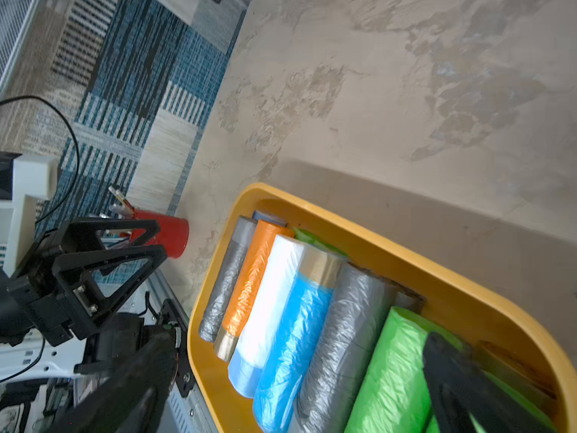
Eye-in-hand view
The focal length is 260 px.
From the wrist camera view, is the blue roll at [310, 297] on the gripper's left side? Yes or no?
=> No.
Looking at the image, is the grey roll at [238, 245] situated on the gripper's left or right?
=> The answer is left.
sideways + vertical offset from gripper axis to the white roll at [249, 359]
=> To line the gripper up with the white roll at [249, 359] in its own frame, it should move 4.9 centimeters to the left and 16.0 centimeters down.
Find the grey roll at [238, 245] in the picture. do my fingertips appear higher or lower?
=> In the picture, the fingertips appear lower than the grey roll at [238, 245].
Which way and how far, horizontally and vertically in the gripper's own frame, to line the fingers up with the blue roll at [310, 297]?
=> To center the blue roll at [310, 297] on the tool axis, the gripper moves 1.1 centimeters to the right and 8.6 centimeters down.
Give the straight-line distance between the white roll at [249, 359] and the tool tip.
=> The fingertips are 19.7 centimeters from the white roll at [249, 359].
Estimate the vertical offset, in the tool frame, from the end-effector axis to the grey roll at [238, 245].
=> The up/down move of the end effector in its own frame that lines it up with the grey roll at [238, 245] is 9.9 centimeters down.
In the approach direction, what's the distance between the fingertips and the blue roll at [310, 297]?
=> Roughly 10.9 centimeters ahead of the tips.
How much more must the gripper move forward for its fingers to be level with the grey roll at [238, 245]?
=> 20.1 centimeters along the approach axis.
